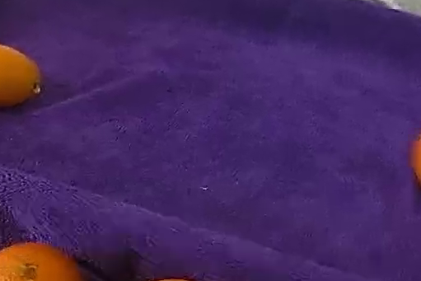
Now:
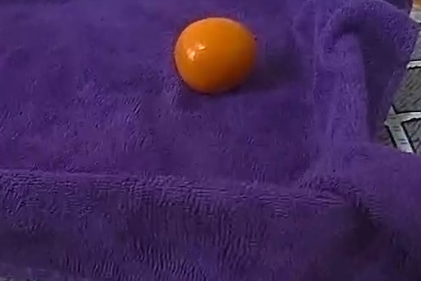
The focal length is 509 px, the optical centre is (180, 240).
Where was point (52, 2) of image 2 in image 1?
[254, 41]
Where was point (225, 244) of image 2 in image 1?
out of view
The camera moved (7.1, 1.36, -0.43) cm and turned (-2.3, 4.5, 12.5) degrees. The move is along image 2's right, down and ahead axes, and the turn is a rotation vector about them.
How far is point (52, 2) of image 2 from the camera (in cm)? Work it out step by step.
Same point in image 1: (254, 41)
Lens distortion: too large to triangulate
Depth ≈ 27.3 cm
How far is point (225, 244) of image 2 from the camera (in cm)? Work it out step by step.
Same point in image 1: out of view, so can't triangulate
Depth ≈ 12.4 cm
